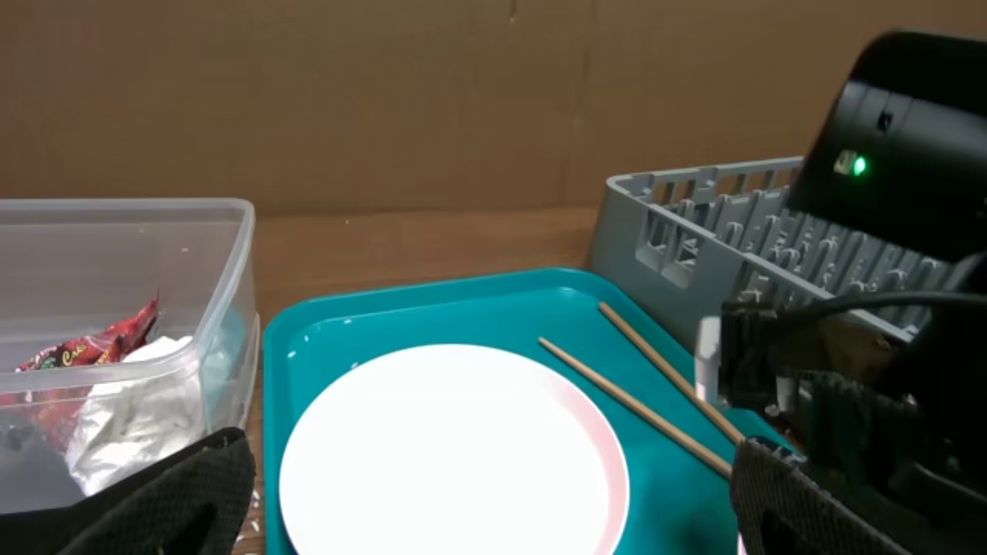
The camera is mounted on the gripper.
Is the white plate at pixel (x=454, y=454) to the gripper's left or to its right?
left
What is the Euclidean distance from the gripper fingertips to the chopstick at pixel (x=591, y=375)? Report lengths in millimetres.
284 mm
The white plate: how far in front of the fingers, along the direction the hand points? Report lengths in millimetres.
152 mm
How far away along the pointing direction is the grey dish rack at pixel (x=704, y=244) from the gripper fingertips? Report lengths in millimetres.
285 mm
